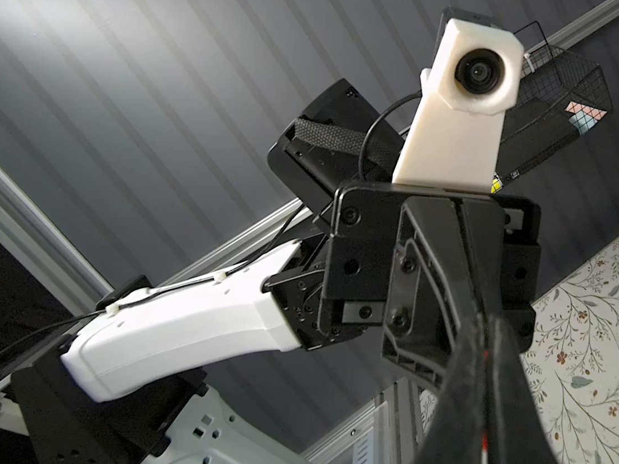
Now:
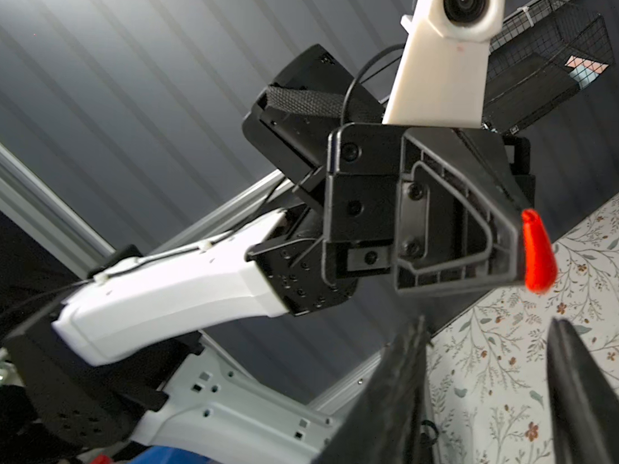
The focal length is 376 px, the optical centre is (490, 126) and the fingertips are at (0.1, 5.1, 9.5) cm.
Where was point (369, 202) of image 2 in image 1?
[366, 263]
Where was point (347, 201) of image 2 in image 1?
[345, 260]
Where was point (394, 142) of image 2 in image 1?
[394, 209]
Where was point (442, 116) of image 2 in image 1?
[451, 179]
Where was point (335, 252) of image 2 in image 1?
[330, 305]
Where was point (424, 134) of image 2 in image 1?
[421, 209]
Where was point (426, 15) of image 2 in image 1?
[437, 85]
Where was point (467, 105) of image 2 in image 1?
[477, 170]
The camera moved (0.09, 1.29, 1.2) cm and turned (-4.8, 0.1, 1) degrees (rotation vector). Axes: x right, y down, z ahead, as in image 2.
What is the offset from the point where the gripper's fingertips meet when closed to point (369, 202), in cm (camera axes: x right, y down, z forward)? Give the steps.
In image 1: (366, 263)
Lens distortion: small, but non-square pixels can throw off triangulation
Estimated depth ~ 15.5 cm
Right of the camera ~ -5.0 cm
Down from the camera ~ 2.9 cm
From the fingertips = (right, down, depth) - fingertips = (-5.0, 2.9, 15.5) - (0.1, 5.1, 9.5) = (-5.1, -2.2, 6.0) cm
Between the fingers? no
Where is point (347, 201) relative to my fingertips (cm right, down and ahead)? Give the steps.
In image 1: (345, 260)
Lens distortion: small, but non-square pixels can throw off triangulation
Estimated depth ~ 15.2 cm
Right of the camera ~ -5.8 cm
Down from the camera ~ 2.8 cm
From the fingertips = (right, down, depth) - fingertips = (-5.8, 2.8, 15.2) - (0.1, 5.1, 9.5) = (-5.9, -2.3, 5.7) cm
Between the fingers? no
